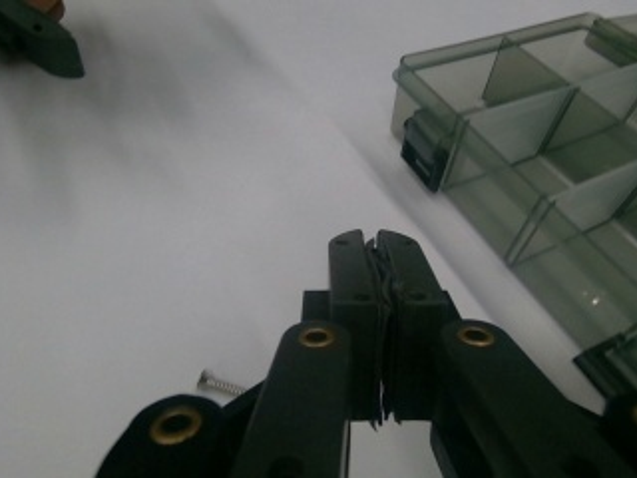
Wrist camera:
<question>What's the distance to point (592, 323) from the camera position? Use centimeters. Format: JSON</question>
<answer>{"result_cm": 14.2}</answer>
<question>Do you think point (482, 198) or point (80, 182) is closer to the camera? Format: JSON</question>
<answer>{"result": "point (482, 198)"}</answer>
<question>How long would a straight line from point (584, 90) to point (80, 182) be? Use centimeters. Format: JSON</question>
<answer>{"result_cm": 23.9}</answer>
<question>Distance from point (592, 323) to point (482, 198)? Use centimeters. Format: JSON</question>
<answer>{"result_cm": 6.1}</answer>
